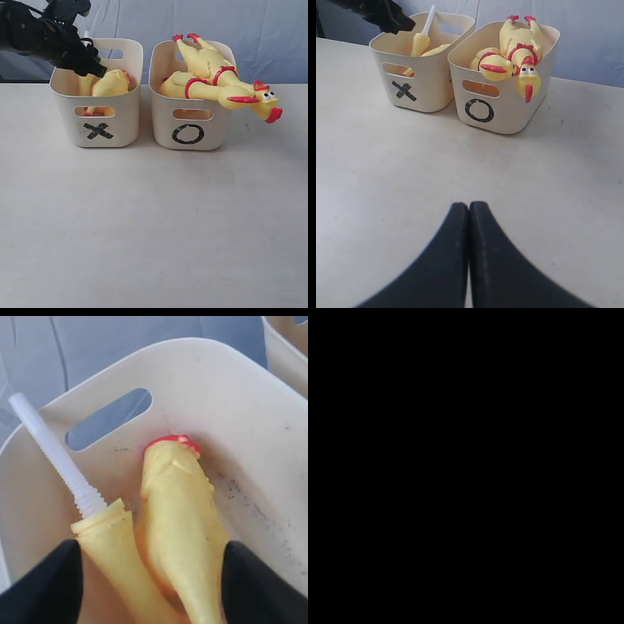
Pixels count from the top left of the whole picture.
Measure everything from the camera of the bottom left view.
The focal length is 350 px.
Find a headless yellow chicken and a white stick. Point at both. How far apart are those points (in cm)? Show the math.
Headless yellow chicken: pixel (179, 509), depth ≈ 24.2 cm
White stick: pixel (54, 452), depth ≈ 23.1 cm
Gap across the image ≈ 9.2 cm
Depth gap = 24.2 − 23.1 = 1.1 cm
Straight-line distance = √(gap across the image² + depth gap²) = √(9.2² + 1.1²) = 9.3 cm
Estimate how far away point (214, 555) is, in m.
0.231
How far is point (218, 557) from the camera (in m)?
0.234
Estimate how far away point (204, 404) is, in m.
0.273
